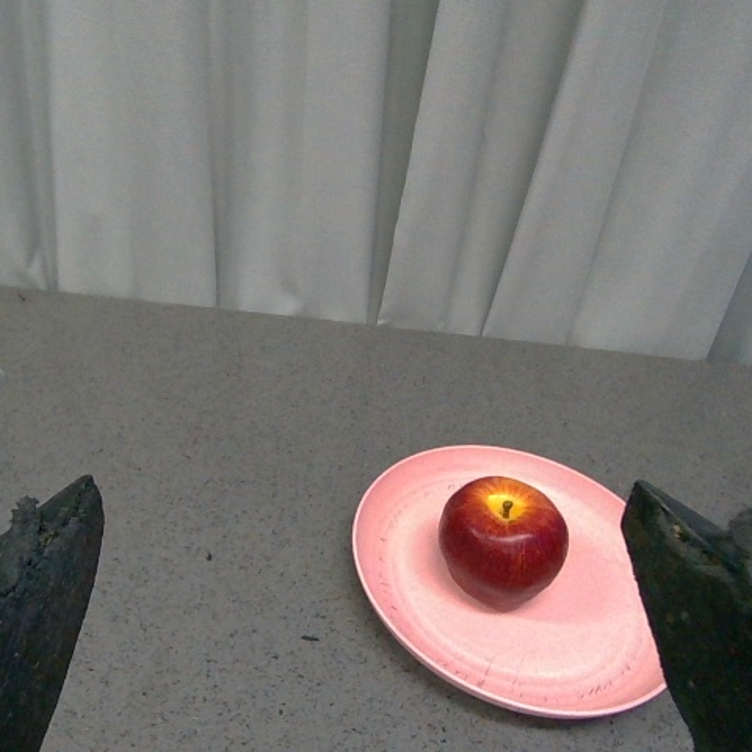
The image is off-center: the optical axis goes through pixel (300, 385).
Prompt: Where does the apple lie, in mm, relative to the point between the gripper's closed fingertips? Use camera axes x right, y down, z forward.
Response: (117, 73, 285)

